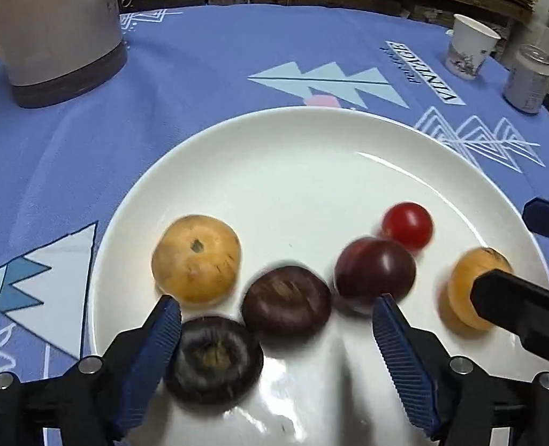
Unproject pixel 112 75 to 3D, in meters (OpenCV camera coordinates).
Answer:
(-0.184, -0.166, 0.314)

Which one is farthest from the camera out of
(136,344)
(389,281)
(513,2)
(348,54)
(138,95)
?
(513,2)

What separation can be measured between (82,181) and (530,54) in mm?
537

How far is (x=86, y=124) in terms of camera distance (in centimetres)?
25.8

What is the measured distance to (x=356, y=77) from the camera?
1.109 feet

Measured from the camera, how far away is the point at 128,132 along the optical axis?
0.825 ft

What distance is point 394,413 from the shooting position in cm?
13.3

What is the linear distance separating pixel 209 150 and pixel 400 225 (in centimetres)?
12.0

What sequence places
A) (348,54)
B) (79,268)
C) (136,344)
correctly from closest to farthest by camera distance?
(136,344) → (79,268) → (348,54)

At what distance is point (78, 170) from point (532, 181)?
1.378 ft

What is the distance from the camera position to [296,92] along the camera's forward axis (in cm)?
30.3

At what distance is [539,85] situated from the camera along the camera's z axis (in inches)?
12.25

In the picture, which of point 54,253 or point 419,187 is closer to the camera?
point 54,253

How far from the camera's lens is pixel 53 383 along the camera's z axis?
0.06 metres

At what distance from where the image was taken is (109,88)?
0.976 ft

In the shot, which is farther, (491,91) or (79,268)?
(491,91)

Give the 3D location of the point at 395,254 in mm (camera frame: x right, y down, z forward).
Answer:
(56, 15, 146)

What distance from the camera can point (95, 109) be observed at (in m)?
0.27

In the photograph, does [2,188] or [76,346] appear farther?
[2,188]

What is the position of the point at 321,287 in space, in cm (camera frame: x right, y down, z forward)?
(2.2, 3.0, 15.0)

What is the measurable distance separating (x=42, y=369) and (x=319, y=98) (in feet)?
1.02

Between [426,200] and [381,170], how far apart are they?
0.04m

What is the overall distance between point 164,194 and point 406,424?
175 millimetres
